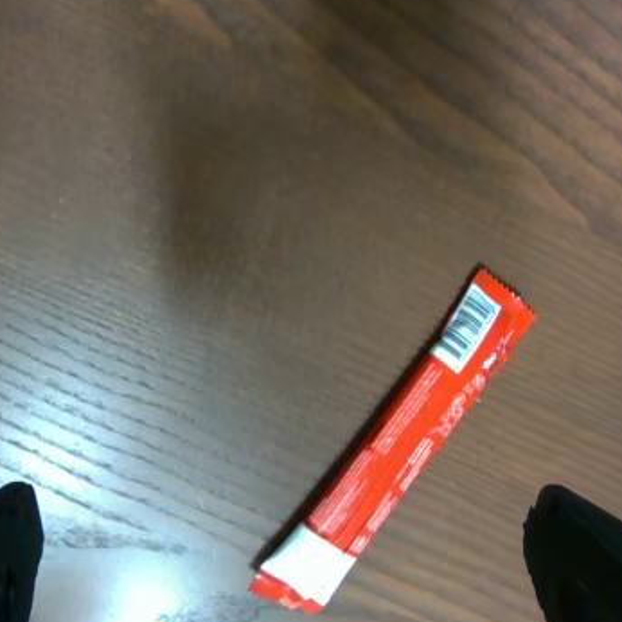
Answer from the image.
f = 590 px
left/right + up/down from the tool axis to the red packet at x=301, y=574

0.9 cm to the right; 12.3 cm down

Tell me whether the barcode is left or right of the end effector.

right

What is the depth value of the red packet?

about 23.2 cm

remaining TCP advance to the barcode?

about 13.7 cm

